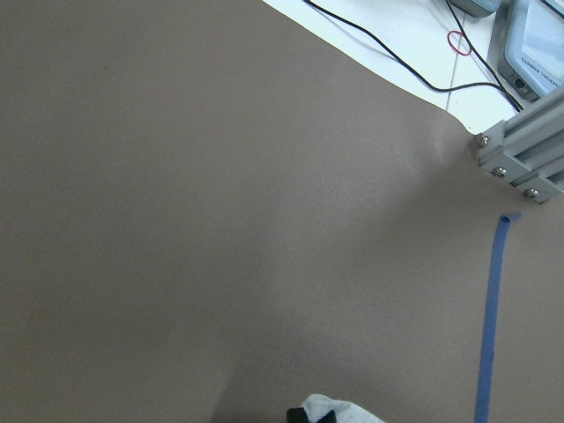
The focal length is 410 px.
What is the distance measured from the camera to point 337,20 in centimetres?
48.4

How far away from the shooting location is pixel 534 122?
0.899ft

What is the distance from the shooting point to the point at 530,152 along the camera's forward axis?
11.39 inches

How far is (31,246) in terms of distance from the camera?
182 millimetres

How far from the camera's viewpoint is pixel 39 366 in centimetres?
16.7

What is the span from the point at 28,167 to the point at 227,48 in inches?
5.53

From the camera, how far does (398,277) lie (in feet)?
0.82

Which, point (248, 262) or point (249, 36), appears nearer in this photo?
point (248, 262)

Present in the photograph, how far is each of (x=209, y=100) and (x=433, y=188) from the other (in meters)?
0.16

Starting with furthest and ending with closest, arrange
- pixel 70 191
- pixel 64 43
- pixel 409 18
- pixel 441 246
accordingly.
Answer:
pixel 409 18 > pixel 441 246 > pixel 64 43 > pixel 70 191

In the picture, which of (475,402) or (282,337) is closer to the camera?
(282,337)

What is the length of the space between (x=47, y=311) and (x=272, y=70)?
7.63 inches

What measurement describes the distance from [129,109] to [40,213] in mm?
73

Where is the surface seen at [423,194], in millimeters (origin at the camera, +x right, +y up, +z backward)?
(98, 14, -284)

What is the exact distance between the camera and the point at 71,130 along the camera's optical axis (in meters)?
0.21

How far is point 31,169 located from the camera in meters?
0.19

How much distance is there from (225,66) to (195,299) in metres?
0.15

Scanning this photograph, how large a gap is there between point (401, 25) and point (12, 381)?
1.782ft

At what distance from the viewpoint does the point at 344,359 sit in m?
0.22

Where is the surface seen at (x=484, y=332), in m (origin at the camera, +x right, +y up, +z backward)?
(0.129, -0.076, -0.261)

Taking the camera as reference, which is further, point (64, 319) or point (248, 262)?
point (248, 262)

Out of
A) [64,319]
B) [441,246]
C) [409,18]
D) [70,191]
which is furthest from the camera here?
[409,18]

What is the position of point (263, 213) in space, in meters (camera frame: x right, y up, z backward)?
(-0.010, 0.000, -0.232)
